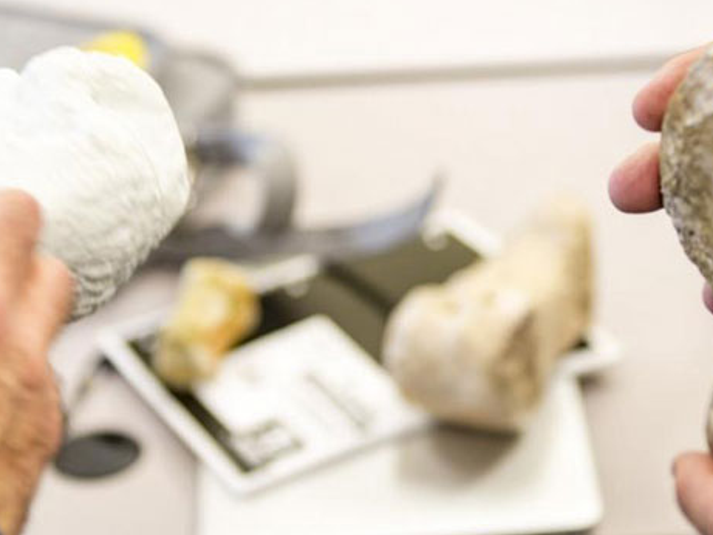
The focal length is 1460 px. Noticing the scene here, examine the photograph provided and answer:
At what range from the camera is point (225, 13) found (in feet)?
5.67

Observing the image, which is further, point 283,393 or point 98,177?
point 283,393

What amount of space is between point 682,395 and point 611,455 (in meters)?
0.10

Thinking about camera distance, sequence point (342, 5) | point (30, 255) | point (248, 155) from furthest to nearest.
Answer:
point (342, 5)
point (248, 155)
point (30, 255)

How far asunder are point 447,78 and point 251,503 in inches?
26.3

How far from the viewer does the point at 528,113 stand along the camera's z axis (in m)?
1.54

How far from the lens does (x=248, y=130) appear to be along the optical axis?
57.7 inches

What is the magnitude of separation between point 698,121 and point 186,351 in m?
0.58

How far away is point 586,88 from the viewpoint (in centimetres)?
156

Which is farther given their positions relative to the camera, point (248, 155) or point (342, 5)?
point (342, 5)

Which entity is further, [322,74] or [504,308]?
[322,74]

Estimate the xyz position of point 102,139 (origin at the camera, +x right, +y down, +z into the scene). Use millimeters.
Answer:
(-125, -63, 722)

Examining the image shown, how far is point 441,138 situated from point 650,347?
1.29ft

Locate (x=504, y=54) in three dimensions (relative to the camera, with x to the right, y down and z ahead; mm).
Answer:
(165, -237, 1626)

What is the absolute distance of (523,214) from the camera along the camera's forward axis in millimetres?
1393

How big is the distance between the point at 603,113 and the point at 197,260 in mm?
470

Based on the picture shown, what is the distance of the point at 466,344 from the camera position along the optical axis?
1077 mm

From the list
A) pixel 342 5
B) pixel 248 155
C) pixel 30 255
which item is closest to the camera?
pixel 30 255

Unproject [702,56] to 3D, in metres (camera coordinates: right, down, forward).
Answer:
(0.17, -0.11, 0.74)

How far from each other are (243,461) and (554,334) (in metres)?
0.26

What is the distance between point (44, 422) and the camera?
0.62 metres

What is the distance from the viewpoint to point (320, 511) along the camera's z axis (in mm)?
1090

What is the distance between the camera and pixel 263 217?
1.36m
